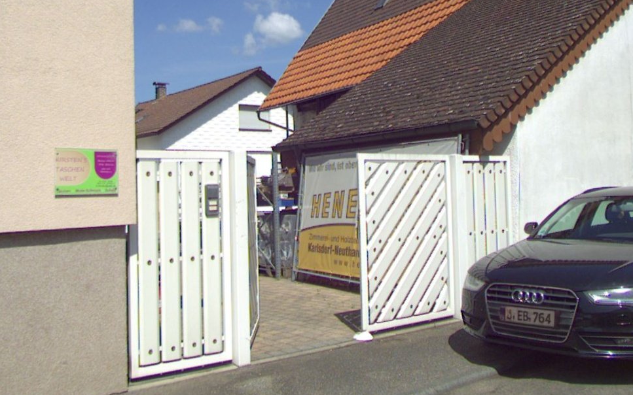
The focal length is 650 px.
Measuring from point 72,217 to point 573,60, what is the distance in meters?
6.81

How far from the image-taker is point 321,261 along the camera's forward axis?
986 cm

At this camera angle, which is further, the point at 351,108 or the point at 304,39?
the point at 304,39

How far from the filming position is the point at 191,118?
30145mm

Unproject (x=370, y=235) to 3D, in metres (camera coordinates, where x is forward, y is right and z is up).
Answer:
(6.58, 0.53, -0.36)

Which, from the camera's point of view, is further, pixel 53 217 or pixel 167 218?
pixel 167 218

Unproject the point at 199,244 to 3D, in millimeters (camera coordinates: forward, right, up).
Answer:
(5372, -979, -380)

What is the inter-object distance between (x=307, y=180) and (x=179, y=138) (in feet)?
67.4

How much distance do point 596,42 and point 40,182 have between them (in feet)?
25.5

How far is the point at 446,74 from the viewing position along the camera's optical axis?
9.79 m

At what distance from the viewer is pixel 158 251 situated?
5123mm

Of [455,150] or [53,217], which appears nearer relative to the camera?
[53,217]

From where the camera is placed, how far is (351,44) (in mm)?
19446

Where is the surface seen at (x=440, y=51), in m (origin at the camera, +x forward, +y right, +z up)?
(11.40, 2.13, 2.46)

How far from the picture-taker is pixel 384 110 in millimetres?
9664

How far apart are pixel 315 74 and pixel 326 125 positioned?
9.65 meters

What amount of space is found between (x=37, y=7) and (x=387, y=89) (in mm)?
7243

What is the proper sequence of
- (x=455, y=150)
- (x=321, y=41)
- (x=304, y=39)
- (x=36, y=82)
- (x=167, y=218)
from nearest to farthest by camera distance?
(x=36, y=82) < (x=167, y=218) < (x=455, y=150) < (x=321, y=41) < (x=304, y=39)

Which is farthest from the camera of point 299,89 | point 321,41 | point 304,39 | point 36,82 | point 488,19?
point 304,39

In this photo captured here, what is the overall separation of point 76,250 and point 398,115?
5587 mm

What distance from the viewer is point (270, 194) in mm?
11005

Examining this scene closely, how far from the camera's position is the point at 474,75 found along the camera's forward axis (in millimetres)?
9022

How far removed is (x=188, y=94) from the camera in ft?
114
